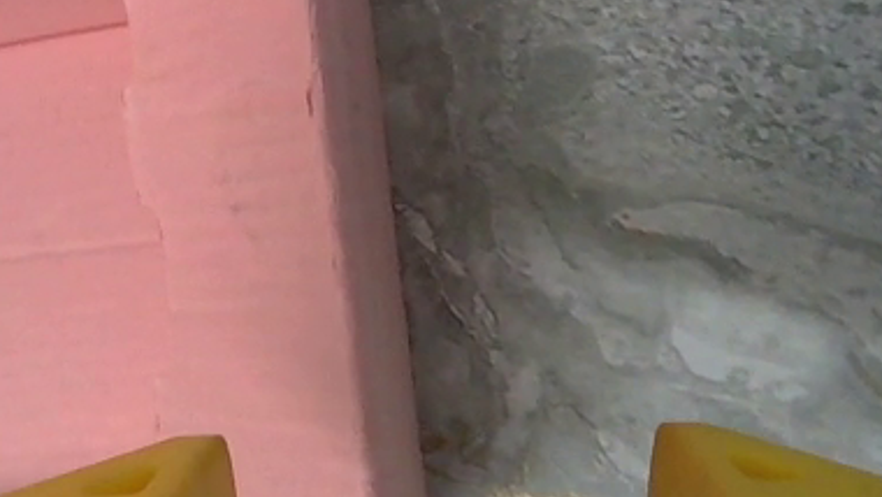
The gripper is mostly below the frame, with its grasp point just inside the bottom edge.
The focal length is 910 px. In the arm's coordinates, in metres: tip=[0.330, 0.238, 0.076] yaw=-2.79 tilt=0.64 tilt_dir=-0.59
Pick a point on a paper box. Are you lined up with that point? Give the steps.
Paper box: at (40, 175)
Spot straight below the gripper: (585, 367)
Offset right in the image ≈ -0.105 m
Offset up in the image ≈ 0.034 m
Image right, in the arm's axes = (cos(yaw), sin(yaw)) = (cos(-2.79), sin(-2.79)) = (-0.939, -0.344)
Image up, in the arm's axes = (-sin(yaw), cos(yaw)) = (0.344, -0.939)
Move = offset right * image right + offset up * image up = -0.105 * (-0.939, -0.344) + 0.034 * (0.344, -0.939) = (0.110, 0.004) m
Goal = tip + move = (0.330, 0.238) + (0.110, 0.004) = (0.440, 0.242) m
Distance to move = sqrt(0.110^2 + 0.004^2) = 0.110 m
Lined up (within 0.02 m)? 0.110 >= 0.02, so no
